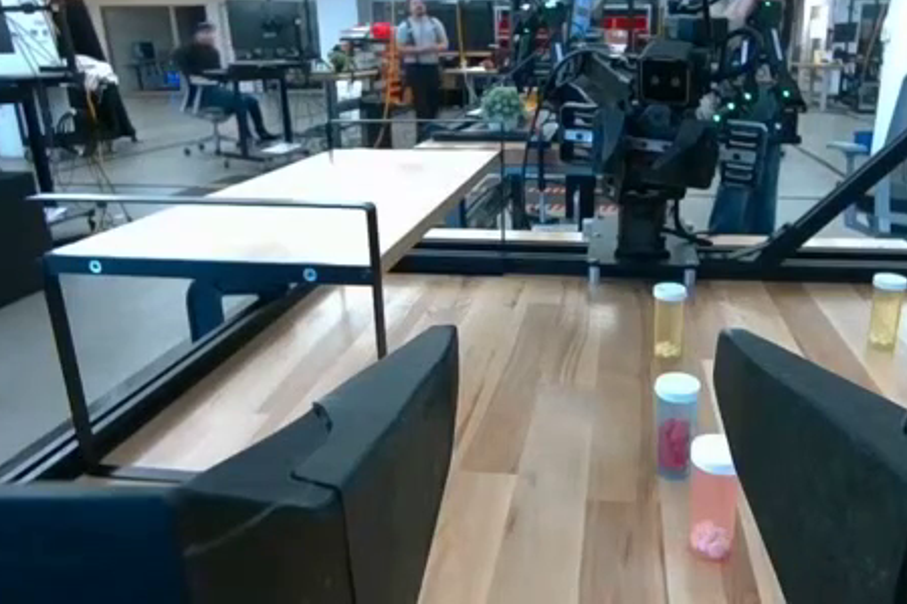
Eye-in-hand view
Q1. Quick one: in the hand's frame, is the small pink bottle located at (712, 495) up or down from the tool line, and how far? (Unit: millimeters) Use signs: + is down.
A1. 179

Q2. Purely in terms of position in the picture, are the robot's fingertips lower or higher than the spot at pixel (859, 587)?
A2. higher

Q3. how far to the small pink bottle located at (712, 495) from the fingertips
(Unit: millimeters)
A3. 262

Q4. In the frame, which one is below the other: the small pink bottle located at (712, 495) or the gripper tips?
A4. the small pink bottle located at (712, 495)

